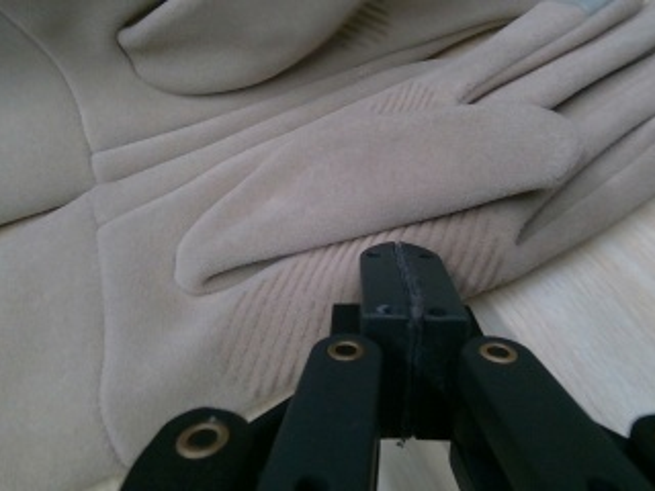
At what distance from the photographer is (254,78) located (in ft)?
0.53

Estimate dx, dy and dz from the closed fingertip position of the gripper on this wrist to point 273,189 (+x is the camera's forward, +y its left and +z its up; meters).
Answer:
(0.002, 0.028, 0.021)

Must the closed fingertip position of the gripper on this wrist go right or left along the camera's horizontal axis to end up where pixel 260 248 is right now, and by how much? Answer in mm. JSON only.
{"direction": "left", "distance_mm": 30}

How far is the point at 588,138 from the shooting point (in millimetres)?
106

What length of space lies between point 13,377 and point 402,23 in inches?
6.20

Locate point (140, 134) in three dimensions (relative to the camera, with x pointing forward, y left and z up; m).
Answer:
(0.167, 0.068, 0.041)

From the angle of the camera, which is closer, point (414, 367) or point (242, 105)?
point (414, 367)

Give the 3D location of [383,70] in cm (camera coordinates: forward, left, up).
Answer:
(16.0, -2.0, 6.3)

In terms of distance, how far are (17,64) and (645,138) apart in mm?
215

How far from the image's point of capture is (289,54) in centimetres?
15.3

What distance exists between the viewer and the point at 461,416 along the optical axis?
0.07 metres

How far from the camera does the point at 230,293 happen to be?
0.346ft

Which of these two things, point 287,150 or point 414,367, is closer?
point 414,367

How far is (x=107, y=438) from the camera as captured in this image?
9.8 cm

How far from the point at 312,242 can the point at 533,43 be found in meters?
0.09

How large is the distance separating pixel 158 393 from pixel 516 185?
89 mm

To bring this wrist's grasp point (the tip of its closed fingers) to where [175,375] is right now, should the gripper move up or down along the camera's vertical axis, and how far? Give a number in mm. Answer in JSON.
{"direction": "down", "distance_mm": 22}

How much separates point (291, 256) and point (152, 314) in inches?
1.48

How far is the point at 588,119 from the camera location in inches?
4.34

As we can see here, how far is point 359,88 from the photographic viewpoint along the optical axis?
0.15m

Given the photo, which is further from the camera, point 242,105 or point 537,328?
point 242,105

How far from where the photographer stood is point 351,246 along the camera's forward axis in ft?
0.34

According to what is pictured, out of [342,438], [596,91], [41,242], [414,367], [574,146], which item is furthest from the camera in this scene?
[41,242]

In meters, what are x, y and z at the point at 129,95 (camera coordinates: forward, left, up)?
(0.169, 0.073, 0.056)

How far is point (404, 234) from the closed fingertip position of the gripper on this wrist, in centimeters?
1.5

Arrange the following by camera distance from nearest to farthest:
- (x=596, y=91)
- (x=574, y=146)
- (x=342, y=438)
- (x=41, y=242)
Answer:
1. (x=342, y=438)
2. (x=574, y=146)
3. (x=596, y=91)
4. (x=41, y=242)
